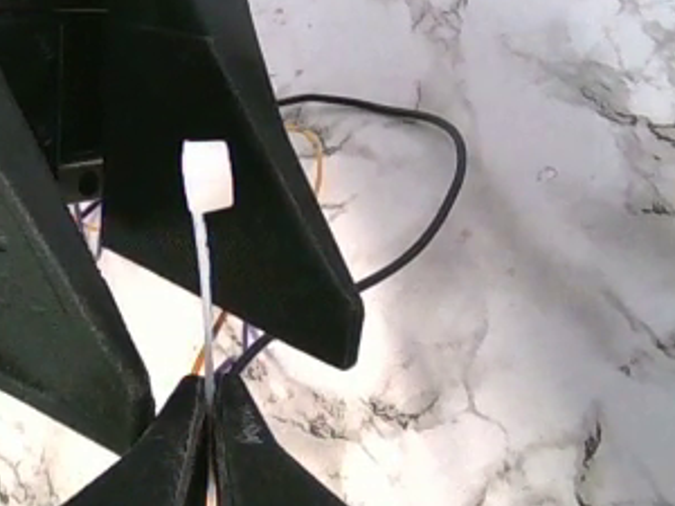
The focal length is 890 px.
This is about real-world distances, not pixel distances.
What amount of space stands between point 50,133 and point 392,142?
0.425 feet

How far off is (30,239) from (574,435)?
143 mm

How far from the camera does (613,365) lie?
21.7 cm

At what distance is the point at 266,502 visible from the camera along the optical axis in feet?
0.292

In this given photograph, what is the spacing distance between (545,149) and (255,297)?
125mm

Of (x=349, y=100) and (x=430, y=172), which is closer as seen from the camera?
(x=430, y=172)

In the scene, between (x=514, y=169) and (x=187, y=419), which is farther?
(x=514, y=169)

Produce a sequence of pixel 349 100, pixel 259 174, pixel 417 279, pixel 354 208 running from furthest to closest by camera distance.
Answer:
1. pixel 349 100
2. pixel 354 208
3. pixel 417 279
4. pixel 259 174

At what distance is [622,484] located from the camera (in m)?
0.202

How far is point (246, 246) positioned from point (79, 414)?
0.168ft

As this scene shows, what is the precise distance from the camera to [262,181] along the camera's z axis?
0.156m

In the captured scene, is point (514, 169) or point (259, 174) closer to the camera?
point (259, 174)

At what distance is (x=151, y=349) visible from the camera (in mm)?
286

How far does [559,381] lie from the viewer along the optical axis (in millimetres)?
221

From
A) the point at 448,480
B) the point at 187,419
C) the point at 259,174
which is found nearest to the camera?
the point at 187,419

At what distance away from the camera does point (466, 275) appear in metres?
0.247

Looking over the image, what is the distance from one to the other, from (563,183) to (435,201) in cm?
3.7

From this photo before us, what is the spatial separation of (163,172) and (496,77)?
0.140 m

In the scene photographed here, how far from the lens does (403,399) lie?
23.6 centimetres

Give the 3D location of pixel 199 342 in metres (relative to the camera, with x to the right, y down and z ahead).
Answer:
(-0.044, 0.029, 0.278)

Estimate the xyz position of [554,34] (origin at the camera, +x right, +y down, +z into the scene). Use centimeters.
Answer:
(6.4, -6.5, 27.8)

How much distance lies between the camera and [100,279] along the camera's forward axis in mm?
120

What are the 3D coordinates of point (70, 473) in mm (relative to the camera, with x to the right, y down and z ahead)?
(-86, 71, 274)
